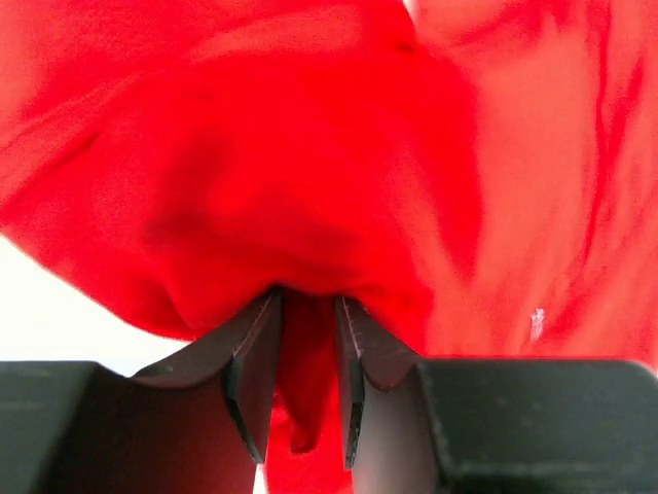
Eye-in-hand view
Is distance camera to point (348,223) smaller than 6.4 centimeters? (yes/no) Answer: no
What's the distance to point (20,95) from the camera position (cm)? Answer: Point (20,95) sits about 10.8 centimeters away.
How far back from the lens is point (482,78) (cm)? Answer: Looks like 13.9 centimeters.
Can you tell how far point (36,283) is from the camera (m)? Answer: The camera is 0.130 meters from point (36,283).
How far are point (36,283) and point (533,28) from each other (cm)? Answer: Roughly 18.8 centimeters in a straight line.
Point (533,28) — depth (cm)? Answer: Estimated at 13.8 centimeters.
